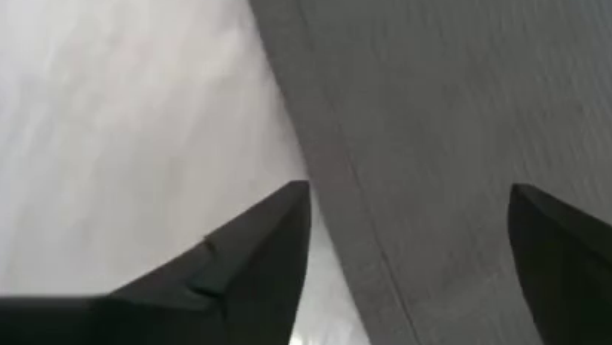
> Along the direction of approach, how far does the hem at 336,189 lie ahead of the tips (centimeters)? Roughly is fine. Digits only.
4
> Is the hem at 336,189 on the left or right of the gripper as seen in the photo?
left
